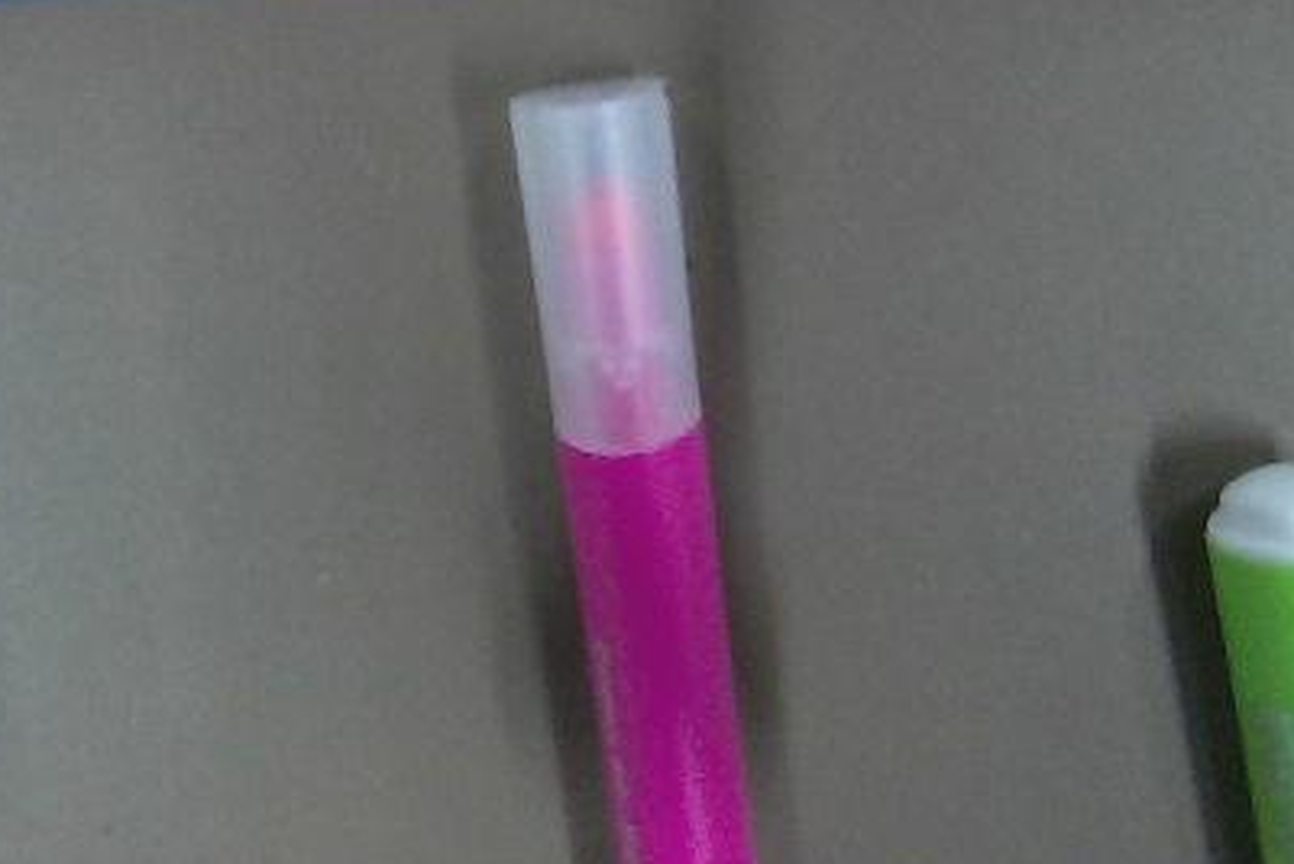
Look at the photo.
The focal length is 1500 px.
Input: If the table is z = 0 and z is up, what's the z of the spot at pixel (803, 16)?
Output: Roughly 0.0cm.
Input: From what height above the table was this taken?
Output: Roughly 15.6cm.
